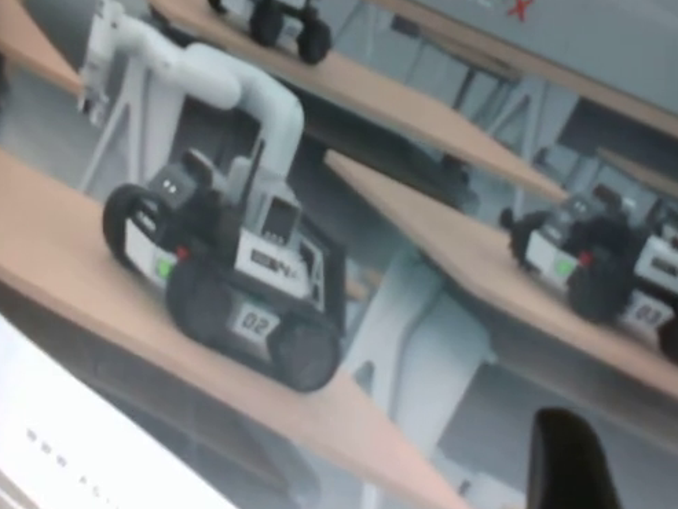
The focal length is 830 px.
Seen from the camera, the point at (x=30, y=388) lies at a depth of 228 mm.
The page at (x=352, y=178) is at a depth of 163 mm.
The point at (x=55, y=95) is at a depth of 201 mm.
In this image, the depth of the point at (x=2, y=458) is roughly 240 mm.
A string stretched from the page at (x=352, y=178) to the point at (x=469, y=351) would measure 41 mm.
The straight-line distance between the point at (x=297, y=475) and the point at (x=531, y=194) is 85 mm.
